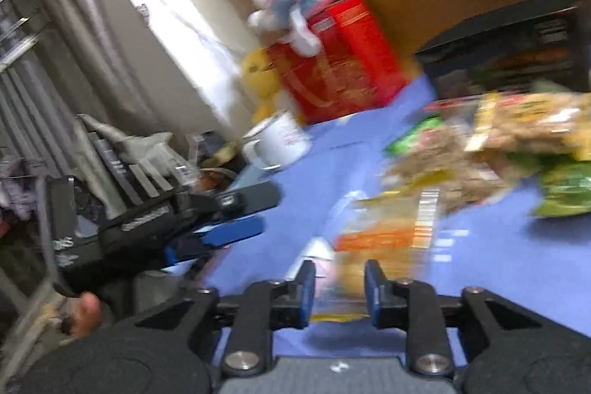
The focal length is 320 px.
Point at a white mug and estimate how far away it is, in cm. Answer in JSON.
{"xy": [277, 142], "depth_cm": 51.3}
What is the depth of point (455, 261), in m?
0.175
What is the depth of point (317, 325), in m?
0.202
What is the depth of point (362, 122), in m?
0.471
